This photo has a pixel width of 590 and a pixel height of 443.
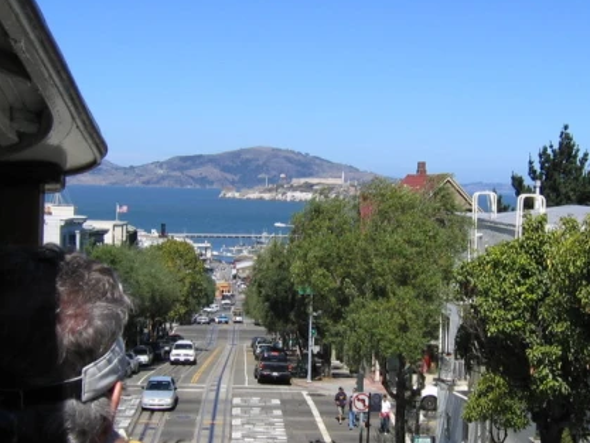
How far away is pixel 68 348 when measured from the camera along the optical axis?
217cm

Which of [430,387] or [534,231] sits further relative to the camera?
[430,387]

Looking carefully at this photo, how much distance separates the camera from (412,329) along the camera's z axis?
29156 millimetres

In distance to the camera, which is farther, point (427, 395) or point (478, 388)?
point (427, 395)

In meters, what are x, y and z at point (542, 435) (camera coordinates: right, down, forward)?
(3.65, 3.15, 16.62)

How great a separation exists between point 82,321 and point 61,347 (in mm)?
63

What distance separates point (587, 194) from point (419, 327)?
34.8m

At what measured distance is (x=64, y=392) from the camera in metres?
2.18

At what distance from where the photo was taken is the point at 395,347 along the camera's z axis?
95.3 ft

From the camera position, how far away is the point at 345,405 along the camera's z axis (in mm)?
43850

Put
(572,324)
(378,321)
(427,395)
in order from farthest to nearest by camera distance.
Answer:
(427,395), (378,321), (572,324)

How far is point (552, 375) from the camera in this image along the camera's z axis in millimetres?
14789

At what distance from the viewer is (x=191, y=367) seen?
6422cm

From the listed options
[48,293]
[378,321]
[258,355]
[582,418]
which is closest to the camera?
[48,293]

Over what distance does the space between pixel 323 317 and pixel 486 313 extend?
24.2m

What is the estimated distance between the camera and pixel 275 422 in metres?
42.3

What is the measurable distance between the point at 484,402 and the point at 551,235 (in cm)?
298

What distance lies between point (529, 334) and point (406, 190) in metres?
19.3

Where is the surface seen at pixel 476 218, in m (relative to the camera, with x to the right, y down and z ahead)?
(5.20, -0.08, 32.41)

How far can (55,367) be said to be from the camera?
2.17 metres

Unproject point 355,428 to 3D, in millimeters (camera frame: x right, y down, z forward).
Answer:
(2247, 7615, 41809)

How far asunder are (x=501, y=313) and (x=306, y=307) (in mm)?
39163

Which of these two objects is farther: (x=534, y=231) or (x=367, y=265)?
(x=367, y=265)
